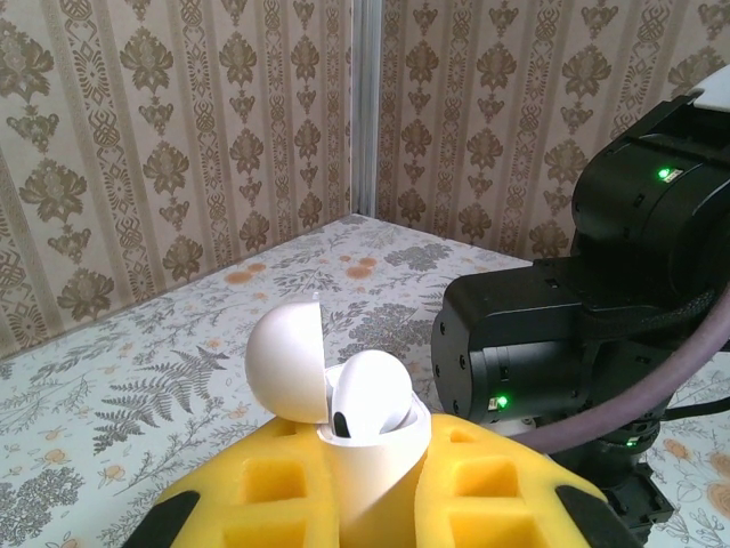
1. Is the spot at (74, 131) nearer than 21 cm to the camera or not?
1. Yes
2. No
2
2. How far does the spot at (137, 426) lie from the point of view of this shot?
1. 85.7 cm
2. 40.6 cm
2
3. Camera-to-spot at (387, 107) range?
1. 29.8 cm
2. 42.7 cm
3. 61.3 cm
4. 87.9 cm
4
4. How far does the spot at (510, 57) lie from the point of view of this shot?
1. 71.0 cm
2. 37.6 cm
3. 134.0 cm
1
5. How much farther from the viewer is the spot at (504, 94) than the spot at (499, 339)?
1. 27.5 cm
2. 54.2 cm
2
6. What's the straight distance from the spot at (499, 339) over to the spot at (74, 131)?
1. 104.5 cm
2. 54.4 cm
2
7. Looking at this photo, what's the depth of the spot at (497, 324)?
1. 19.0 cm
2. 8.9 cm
1
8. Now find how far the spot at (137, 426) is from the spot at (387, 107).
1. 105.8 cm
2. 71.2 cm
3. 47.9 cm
2
